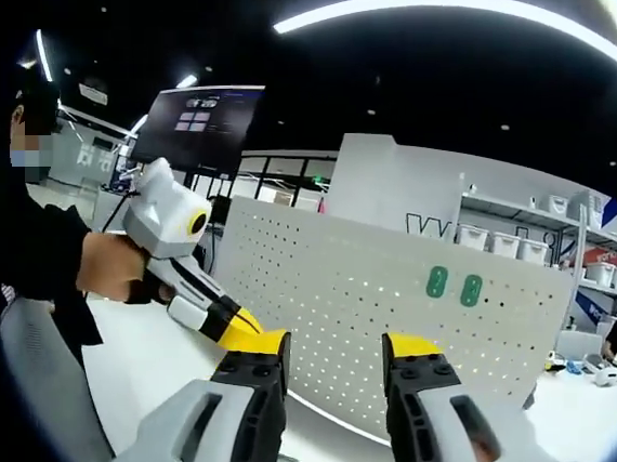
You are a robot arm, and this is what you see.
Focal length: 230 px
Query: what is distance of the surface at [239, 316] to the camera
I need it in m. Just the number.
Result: 0.195
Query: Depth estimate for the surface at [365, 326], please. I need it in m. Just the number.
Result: 0.325
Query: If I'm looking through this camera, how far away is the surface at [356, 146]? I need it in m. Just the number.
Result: 3.028
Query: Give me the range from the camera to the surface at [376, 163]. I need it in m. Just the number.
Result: 2.849
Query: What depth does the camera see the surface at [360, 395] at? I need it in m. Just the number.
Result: 0.305
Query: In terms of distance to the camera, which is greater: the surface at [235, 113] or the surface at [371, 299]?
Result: surface at [235, 113]
